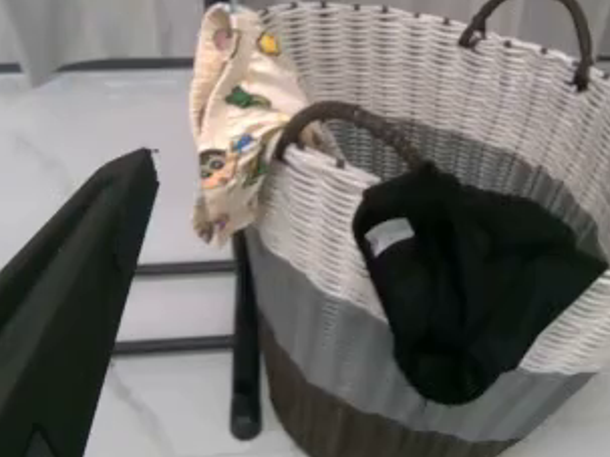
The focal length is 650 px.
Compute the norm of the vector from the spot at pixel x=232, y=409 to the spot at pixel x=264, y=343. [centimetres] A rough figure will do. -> 12 cm
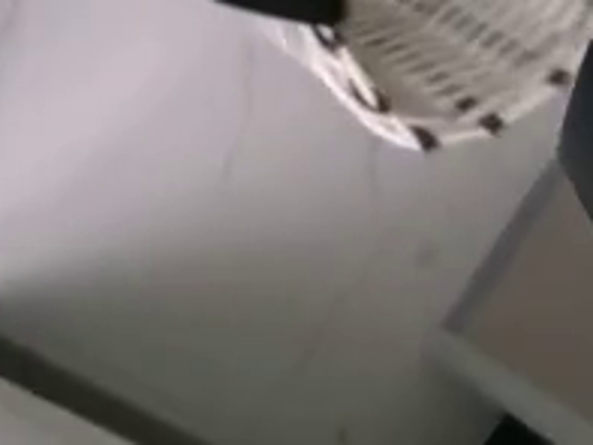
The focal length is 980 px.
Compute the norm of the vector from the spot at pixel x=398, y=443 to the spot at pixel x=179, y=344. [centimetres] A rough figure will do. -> 38 cm
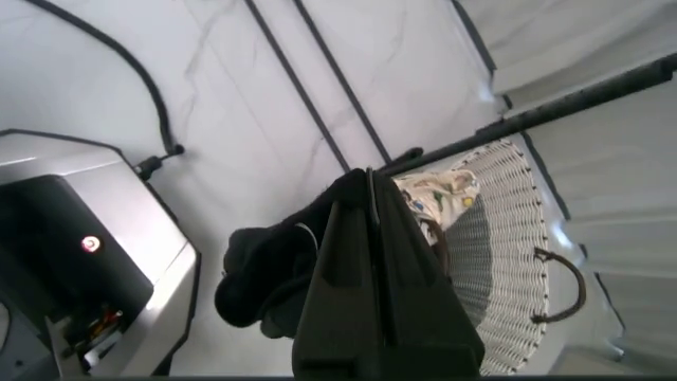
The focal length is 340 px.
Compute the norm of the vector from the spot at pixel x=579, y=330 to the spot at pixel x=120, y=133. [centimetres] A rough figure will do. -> 176 cm
